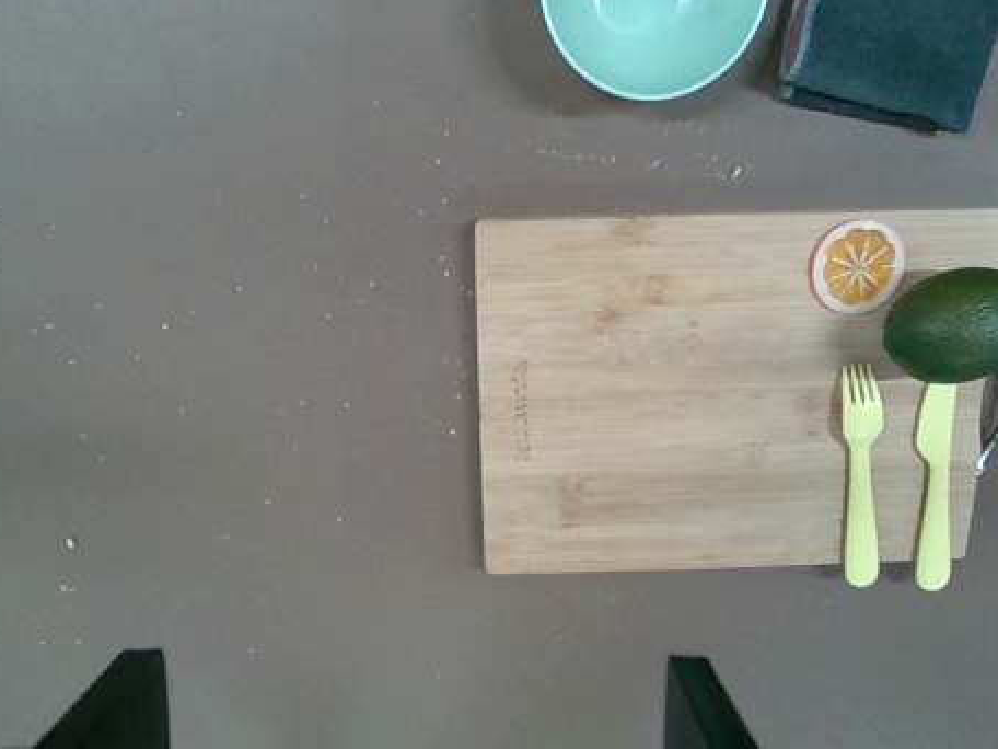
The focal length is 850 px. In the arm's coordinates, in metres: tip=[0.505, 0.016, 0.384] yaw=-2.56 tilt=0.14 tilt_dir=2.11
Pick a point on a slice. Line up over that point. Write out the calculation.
Slice: pixel (856, 263)
Going straight down, the gripper lands at: (460, 306)
Gap right in the picture ≈ 0.240 m
Gap up in the picture ≈ 0.029 m
Picture right, in the arm's axes = (cos(yaw), sin(yaw)) = (cos(-2.56), sin(-2.56)) = (-0.836, -0.549)
Picture up, in the arm's axes = (-sin(yaw), cos(yaw)) = (0.549, -0.836)
Move = gap right × picture right + gap up × picture up = 0.240 × (-0.836, -0.549) + 0.029 × (0.549, -0.836) = (-0.185, -0.156) m
Target = tip + move = (0.505, 0.016) + (-0.185, -0.156) = (0.320, -0.140) m
Distance to move = √((-0.185)² + (-0.156)²) = 0.242 m
Lined up before the move (within 0.02 m)? 0.242 ≥ 0.02, so no
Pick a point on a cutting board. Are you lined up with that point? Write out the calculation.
Cutting board: pixel (662, 353)
Going straight down, the gripper lands at: (460, 306)
Gap right in the picture ≈ 0.126 m
Gap up in the picture ≈ -0.027 m
Picture right, in the arm's axes = (cos(yaw), sin(yaw)) = (cos(-2.56), sin(-2.56)) = (-0.836, -0.549)
Picture up, in the arm's axes = (-sin(yaw), cos(yaw)) = (0.549, -0.836)
Move = gap right × picture right + gap up × picture up = 0.126 × (-0.836, -0.549) + (-0.027) × (0.549, -0.836) = (-0.120, -0.047) m
Target = tip + move = (0.505, 0.016) + (-0.120, -0.047) = (0.385, -0.031) m
Distance to move = √((-0.120)² + (-0.047)²) = 0.129 m
Lined up (within 0.02 m)? 0.129 ≥ 0.02, so no
